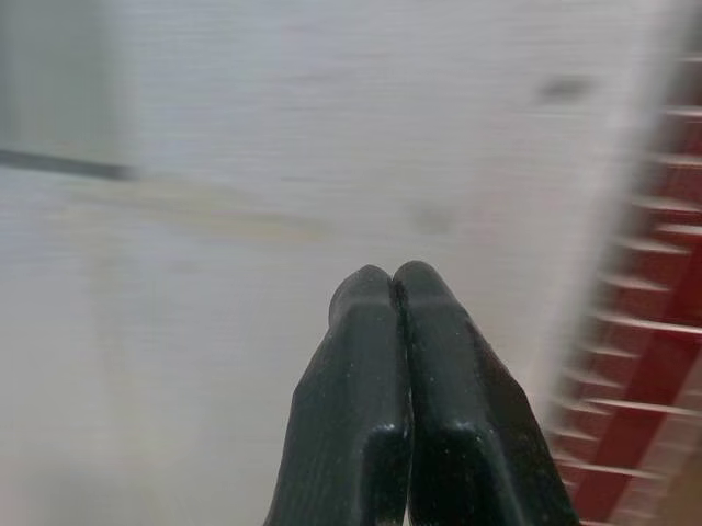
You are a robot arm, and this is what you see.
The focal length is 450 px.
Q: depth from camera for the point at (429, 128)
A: 235 millimeters
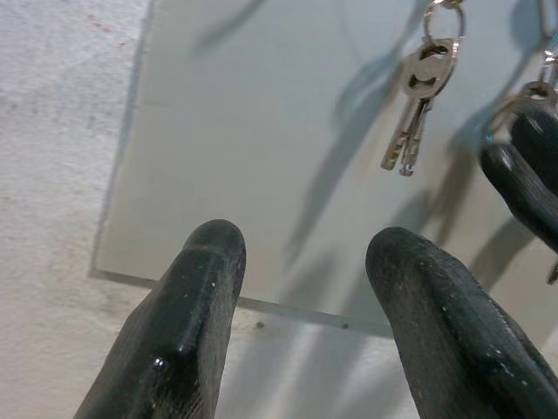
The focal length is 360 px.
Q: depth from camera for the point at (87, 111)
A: 150 millimeters
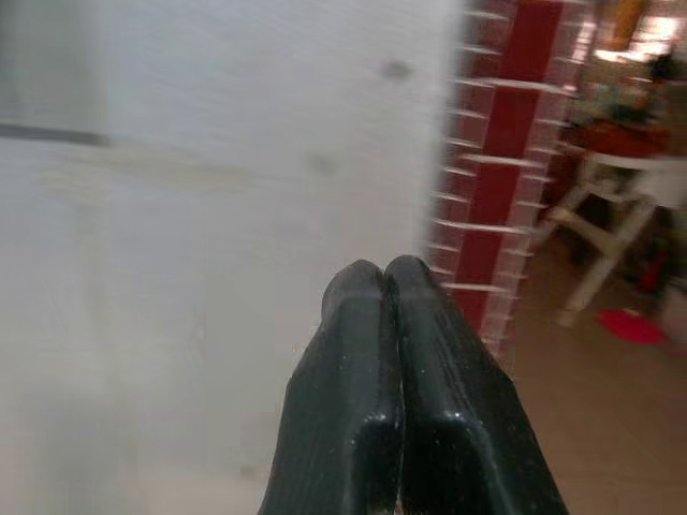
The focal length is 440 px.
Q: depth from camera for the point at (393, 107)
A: 337 millimeters
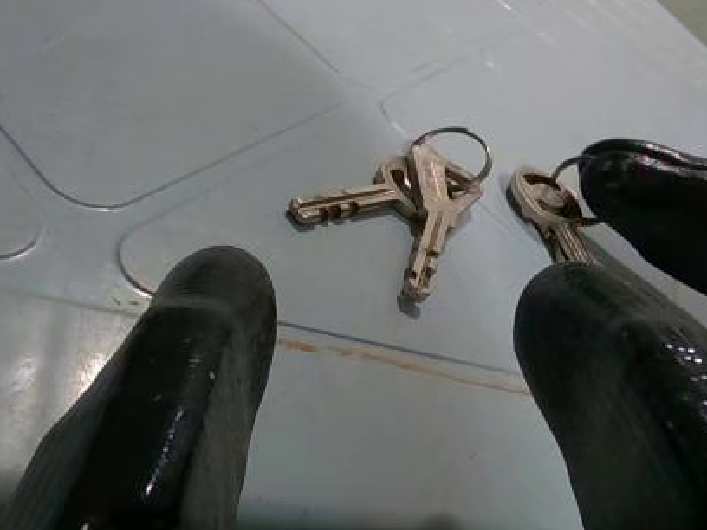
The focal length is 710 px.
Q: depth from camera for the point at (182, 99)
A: 160 millimeters
